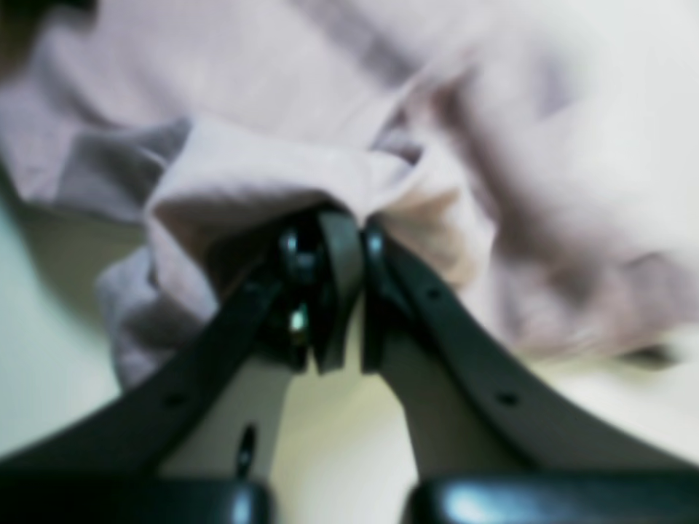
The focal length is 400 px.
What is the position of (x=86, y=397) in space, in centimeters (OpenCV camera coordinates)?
(-13.4, 6.8, 20.0)

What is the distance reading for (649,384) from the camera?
0.895 ft

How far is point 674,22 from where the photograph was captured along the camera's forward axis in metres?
0.32

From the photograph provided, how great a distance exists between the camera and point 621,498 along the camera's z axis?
3.8 centimetres

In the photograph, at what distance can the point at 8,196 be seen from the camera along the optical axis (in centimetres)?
20.5

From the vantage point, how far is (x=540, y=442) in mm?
50

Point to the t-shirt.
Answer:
(285, 94)

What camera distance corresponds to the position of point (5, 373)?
0.19m

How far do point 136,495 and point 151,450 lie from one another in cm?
1.1

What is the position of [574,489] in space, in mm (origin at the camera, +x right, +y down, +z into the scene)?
(21, 22, 38)

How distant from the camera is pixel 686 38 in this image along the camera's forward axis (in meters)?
0.32

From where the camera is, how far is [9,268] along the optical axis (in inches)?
7.92
